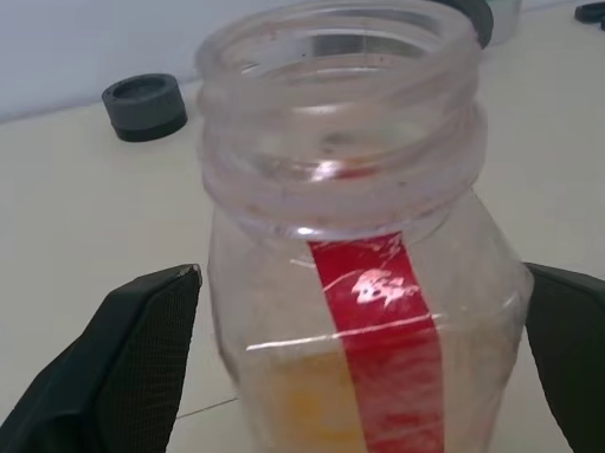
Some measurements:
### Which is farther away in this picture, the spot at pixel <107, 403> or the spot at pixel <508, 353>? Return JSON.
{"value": "spot at pixel <508, 353>"}

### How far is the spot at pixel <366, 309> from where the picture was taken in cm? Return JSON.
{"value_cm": 7.1}

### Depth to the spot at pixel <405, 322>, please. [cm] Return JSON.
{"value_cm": 7.0}

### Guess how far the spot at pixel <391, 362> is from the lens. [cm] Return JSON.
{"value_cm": 7.1}

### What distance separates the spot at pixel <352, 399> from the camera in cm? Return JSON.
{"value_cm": 7.3}

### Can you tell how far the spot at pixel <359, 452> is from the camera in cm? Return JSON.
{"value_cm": 7.8}

